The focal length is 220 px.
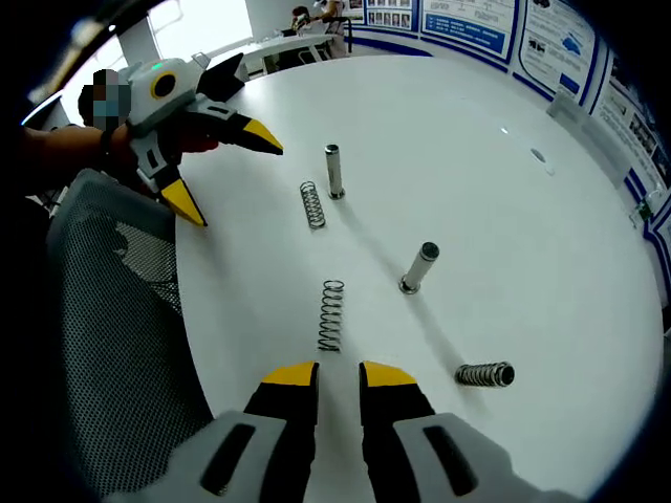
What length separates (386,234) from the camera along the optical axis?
0.194 metres

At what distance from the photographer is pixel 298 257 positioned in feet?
0.620

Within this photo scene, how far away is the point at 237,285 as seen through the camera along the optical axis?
0.181m

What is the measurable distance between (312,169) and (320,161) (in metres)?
0.015

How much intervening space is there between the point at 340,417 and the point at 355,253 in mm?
132

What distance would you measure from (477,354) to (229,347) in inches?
7.91

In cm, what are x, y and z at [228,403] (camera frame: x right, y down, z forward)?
(-9.0, 11.6, 13.4)

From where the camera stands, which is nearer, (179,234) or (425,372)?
(425,372)

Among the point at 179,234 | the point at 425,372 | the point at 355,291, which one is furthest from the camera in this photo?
the point at 179,234

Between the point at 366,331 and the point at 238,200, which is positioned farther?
the point at 238,200

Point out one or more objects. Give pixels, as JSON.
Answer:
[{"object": "mesh chair", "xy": [116, 315]}]

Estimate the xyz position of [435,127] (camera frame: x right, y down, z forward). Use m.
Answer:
(0.150, -0.207, 0.277)

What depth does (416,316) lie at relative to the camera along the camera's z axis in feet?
0.522

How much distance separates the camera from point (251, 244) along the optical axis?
7.82 inches

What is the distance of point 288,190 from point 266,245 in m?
0.070

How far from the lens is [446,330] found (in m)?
0.152

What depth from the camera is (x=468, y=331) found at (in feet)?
0.489

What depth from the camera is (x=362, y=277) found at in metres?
0.177
